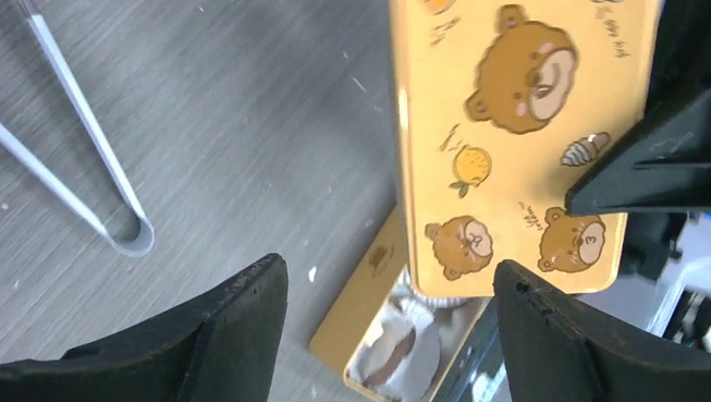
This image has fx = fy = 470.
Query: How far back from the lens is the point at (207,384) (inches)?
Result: 3.5 inches
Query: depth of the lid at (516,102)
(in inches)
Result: 8.3 inches
